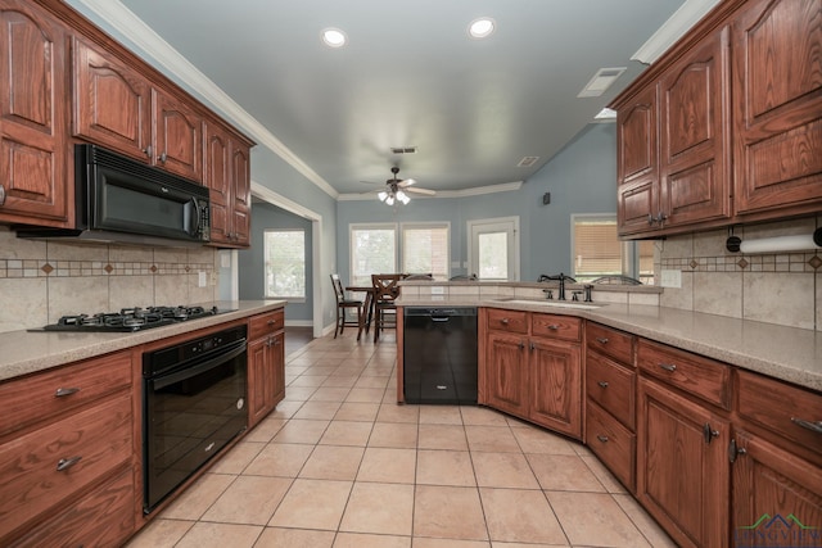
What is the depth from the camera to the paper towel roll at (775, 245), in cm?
135.2
